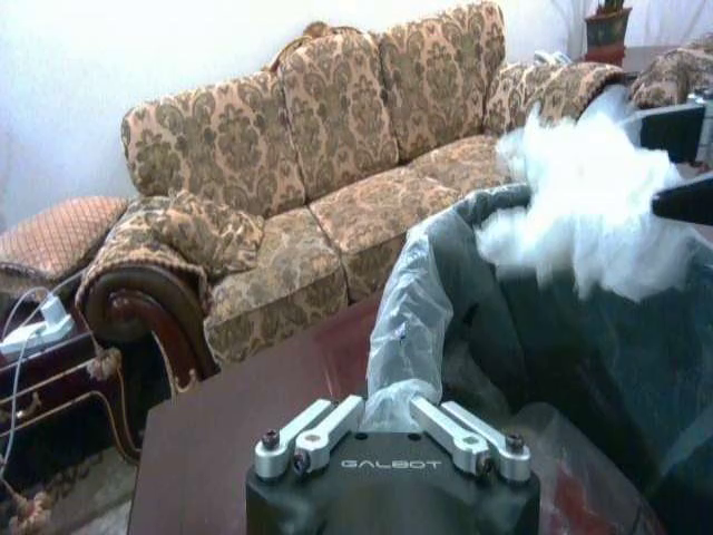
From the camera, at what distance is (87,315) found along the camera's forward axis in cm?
121.3

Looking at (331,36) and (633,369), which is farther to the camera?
(331,36)

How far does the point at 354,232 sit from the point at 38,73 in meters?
1.608

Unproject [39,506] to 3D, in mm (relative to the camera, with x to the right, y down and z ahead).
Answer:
(-905, 497, 1022)

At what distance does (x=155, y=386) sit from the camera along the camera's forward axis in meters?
1.437

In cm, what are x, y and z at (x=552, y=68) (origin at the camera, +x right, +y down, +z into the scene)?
(97.9, -78.0, 185.0)

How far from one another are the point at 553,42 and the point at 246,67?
217.6cm

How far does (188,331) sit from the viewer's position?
1340 mm

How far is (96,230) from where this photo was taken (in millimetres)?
1569

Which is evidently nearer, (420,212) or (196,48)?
(420,212)

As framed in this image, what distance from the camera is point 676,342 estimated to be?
25.4 cm

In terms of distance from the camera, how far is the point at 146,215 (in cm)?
148.2

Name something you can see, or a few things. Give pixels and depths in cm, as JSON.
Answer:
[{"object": "grey-white liner", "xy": [447, 278], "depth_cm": 31.5}]

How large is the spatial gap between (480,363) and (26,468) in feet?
5.844

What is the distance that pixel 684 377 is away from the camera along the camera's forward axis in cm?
25.0

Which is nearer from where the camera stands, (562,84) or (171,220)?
(171,220)

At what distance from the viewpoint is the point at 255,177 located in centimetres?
182.3

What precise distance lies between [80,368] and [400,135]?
1.663 metres
